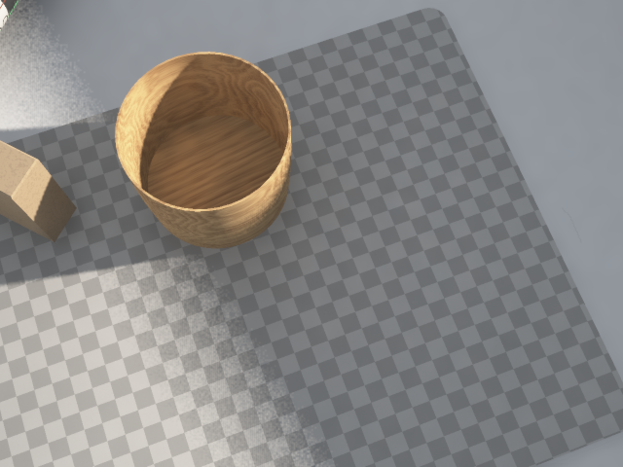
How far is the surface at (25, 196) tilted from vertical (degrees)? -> 0 deg
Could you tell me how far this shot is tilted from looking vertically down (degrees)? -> 18 deg
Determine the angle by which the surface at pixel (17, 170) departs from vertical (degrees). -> 90 deg
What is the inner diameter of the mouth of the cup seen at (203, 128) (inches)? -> 3 in
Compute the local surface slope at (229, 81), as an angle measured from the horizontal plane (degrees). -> 88 deg
